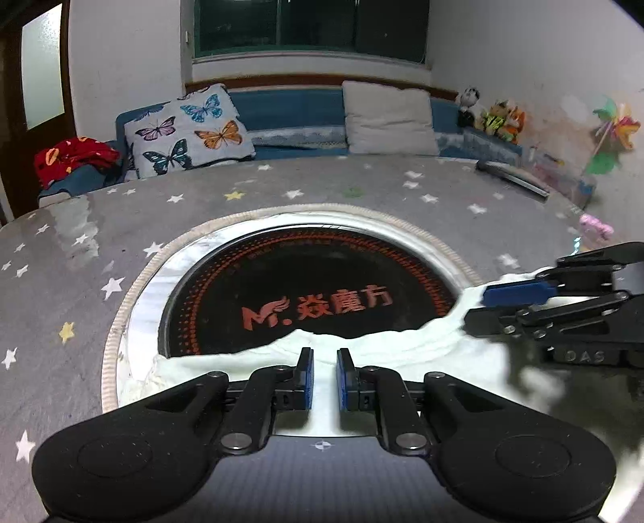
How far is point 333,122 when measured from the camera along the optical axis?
1.626 m

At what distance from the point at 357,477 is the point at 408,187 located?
40.3 centimetres

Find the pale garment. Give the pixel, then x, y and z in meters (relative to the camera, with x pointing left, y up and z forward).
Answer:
(402, 354), at (-0.048, -0.044, 0.177)

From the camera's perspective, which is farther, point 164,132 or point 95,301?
point 164,132

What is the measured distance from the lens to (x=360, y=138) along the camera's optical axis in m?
1.573

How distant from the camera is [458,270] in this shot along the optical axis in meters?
0.258

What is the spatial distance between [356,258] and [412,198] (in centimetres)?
15.9

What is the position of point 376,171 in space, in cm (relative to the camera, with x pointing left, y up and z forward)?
(-8.0, 17.2, 43.7)

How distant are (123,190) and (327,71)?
222.4cm

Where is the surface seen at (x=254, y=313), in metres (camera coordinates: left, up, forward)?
(0.051, -0.022, 0.213)

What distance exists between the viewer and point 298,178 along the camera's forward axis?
39.9 centimetres

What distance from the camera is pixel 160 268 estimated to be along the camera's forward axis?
24.5cm

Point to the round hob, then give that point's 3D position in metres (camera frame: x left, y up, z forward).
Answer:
(314, 298), at (0.008, -0.012, 0.227)

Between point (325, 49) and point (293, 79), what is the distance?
22.21 inches

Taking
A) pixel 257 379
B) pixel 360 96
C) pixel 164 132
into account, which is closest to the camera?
pixel 257 379

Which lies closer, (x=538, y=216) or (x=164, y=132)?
(x=538, y=216)

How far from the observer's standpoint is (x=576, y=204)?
42.23 inches

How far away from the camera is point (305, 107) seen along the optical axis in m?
1.540

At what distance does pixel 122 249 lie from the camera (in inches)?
10.38
